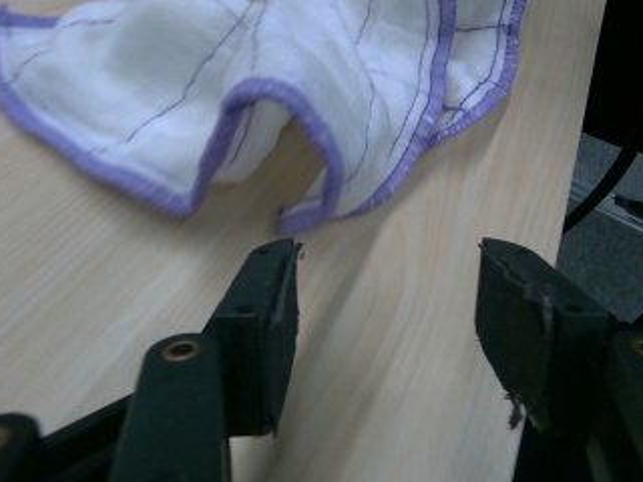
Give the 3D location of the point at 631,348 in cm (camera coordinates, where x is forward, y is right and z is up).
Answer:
(6.1, 4.6, -1.6)

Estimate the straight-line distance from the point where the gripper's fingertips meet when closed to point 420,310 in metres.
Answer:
0.036

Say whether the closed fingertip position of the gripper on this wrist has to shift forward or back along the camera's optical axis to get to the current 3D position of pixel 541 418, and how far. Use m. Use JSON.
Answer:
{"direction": "back", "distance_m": 0.042}

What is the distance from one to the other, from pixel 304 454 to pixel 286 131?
0.119m

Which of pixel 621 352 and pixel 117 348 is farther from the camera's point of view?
pixel 117 348

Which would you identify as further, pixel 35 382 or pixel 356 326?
pixel 356 326

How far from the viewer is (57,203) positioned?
0.466 ft

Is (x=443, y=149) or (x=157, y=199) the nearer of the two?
(x=157, y=199)

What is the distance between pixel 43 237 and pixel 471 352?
0.135 meters

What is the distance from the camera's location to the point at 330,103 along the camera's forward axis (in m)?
0.113

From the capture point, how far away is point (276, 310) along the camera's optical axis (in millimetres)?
76

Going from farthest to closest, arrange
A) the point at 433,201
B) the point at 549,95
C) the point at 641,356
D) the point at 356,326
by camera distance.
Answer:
the point at 549,95
the point at 433,201
the point at 356,326
the point at 641,356

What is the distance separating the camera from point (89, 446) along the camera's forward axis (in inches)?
2.50

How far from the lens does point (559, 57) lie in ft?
0.852

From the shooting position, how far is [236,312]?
72 millimetres

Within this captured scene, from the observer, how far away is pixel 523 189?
0.602 feet

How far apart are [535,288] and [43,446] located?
0.078 meters

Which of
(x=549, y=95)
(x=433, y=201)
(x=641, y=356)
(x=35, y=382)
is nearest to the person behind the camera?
(x=641, y=356)

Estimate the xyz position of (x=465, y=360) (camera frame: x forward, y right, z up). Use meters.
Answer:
(0.133, 0.045, -0.037)

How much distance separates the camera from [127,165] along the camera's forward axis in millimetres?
147

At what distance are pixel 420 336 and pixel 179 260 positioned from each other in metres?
0.079

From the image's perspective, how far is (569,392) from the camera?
2.68 inches

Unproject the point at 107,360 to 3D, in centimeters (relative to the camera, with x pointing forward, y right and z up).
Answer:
(11.8, -5.6, -3.1)

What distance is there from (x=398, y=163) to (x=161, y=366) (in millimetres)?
118

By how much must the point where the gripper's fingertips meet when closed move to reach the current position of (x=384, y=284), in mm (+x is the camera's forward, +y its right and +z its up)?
(33, 3, -7)

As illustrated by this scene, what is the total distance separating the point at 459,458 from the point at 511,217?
98 mm

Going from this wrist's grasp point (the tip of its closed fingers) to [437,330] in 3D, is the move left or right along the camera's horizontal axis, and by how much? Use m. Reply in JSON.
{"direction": "right", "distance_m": 0.019}
